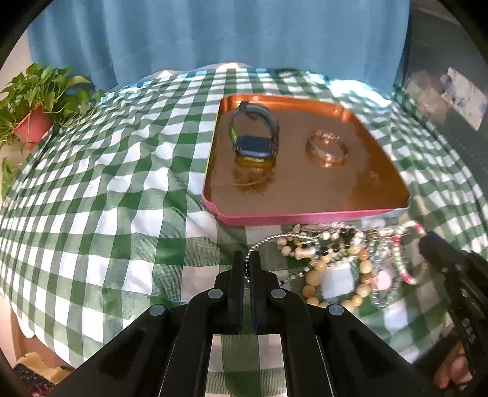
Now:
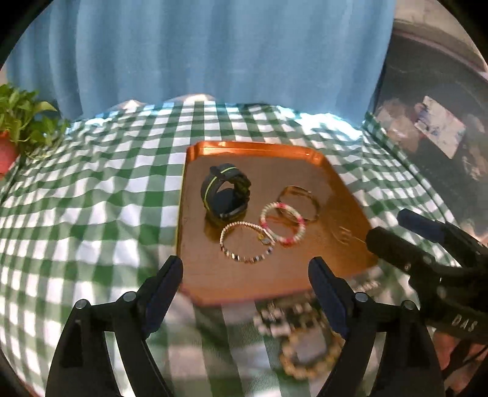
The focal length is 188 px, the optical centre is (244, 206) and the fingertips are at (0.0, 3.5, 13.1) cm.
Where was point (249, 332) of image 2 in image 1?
[272, 254]
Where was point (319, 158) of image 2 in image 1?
[348, 115]
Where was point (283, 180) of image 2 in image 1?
[312, 128]
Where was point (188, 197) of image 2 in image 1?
[221, 137]
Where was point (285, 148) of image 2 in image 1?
[314, 103]
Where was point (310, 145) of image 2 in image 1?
[339, 104]
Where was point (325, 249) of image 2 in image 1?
[352, 184]
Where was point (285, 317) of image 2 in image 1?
[311, 241]
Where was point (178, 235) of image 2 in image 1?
[209, 165]
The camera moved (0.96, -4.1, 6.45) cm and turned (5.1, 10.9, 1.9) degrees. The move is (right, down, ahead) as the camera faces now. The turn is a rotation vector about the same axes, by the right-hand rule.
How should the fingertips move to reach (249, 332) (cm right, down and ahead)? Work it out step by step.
In image 1: (272, 254)
Lens distortion: too large to triangulate
Depth ≈ 10.3 cm
Right of the camera ≈ 0.4 cm
Down from the camera ≈ 8.3 cm
Offset = (right, down, depth) - fingertips = (0.4, 8.3, 10.3) - (0.0, 3.5, 13.1) = (0.4, 4.8, -2.8) cm
Would the fingertips close on that exact spot? no
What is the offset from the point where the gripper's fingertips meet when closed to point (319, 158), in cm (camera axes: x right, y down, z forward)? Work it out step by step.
In image 1: (348, 115)
Lens distortion: too large to triangulate
Depth ≈ 23.4 cm
Right of the camera ≈ 10.2 cm
Down from the camera ≈ -6.4 cm
Offset = (right, down, depth) - fingertips = (10.2, -6.4, 23.4) - (0.0, 3.5, 13.1) = (10.2, -9.9, 10.3) cm
Would the fingertips close on that exact spot? no
